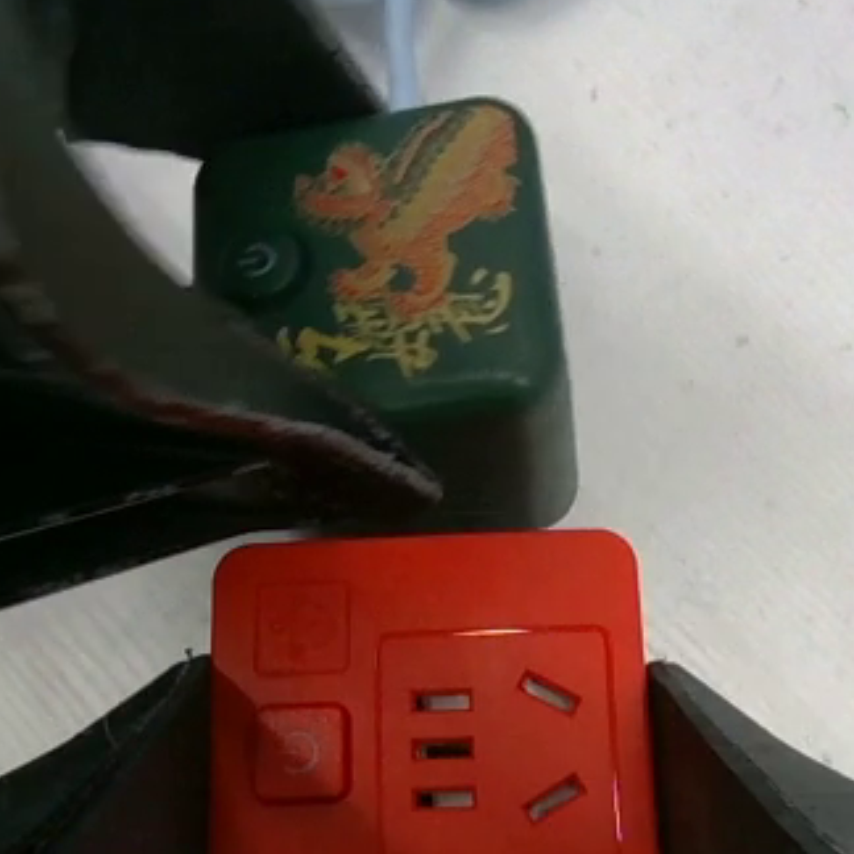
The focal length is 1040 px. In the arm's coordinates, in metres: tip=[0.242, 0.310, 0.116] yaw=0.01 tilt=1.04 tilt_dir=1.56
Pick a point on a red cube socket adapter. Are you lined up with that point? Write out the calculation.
Red cube socket adapter: at (436, 799)
Spot straight below the gripper: (433, 689)
Gap right in the picture ≈ 0.000 m
Gap up in the picture ≈ -0.015 m
Picture right, in the arm's axes = (cos(yaw), sin(yaw)) = (cos(0.01), sin(0.01)) = (1.000, 0.010)
Picture up, in the arm's axes = (-sin(yaw), cos(yaw)) = (-0.010, 1.000)
Move = gap right × picture right + gap up × picture up = 0.000 × (1.000, 0.010) + (-0.015) × (-0.010, 1.000) = (0.000, -0.015) m
Goal = tip + move = (0.242, 0.310) + (0.000, -0.015) = (0.242, 0.295) m
Length of the move = √(0.000² + (-0.015)²) = 0.015 m
Lined up (within 0.02 m)? 0.015 < 0.02, so yes
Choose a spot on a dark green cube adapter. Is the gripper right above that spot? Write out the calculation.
Dark green cube adapter: at (383, 243)
Spot straight below the gripper: (433, 689)
Gap right in the picture ≈ -0.008 m
Gap up in the picture ≈ 0.067 m
Picture right, in the arm's axes = (cos(yaw), sin(yaw)) = (cos(0.01), sin(0.01)) = (1.000, 0.010)
Picture up, in the arm's axes = (-sin(yaw), cos(yaw)) = (-0.010, 1.000)
Move = gap right × picture right + gap up × picture up = -0.008 × (1.000, 0.010) + 0.067 × (-0.010, 1.000) = (-0.009, 0.067) m
Goal = tip + move = (0.242, 0.310) + (-0.009, 0.067) = (0.233, 0.377) m
Length of the move = √((-0.009)² + 0.067²) = 0.068 m
Lined up (within 0.02 m)? 0.068 ≥ 0.02, so no
